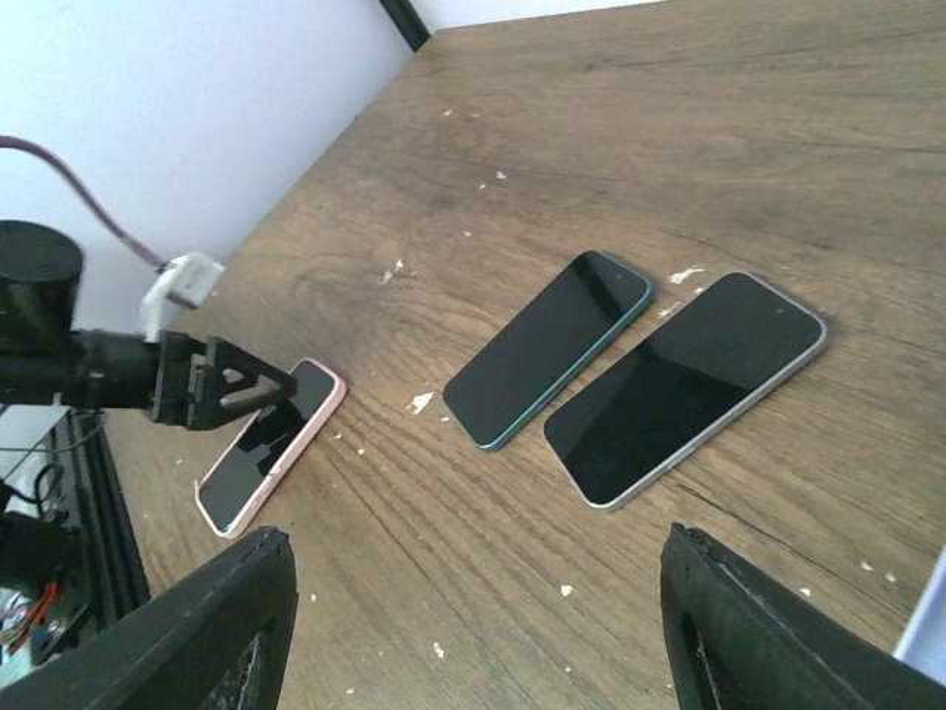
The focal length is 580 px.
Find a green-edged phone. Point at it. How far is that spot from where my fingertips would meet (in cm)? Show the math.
Where the fingertips would meet: pixel (479, 563), depth: about 9.5 cm
Green-edged phone: pixel (599, 295), depth: about 37.0 cm
Ahead = object depth - fingertip depth = 37.0 - 9.5 = 27.5 cm
Right of the fingertips: about 8.1 cm
Down from the fingertips: about -7.3 cm
Distance = sqrt(ahead^2 + right^2 + down^2) = sqrt(27.5^2 + 8.1^2 + (-7.3)^2) = 29.6 cm
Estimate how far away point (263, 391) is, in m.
0.44
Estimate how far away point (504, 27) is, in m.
0.72
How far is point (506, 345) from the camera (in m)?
0.39
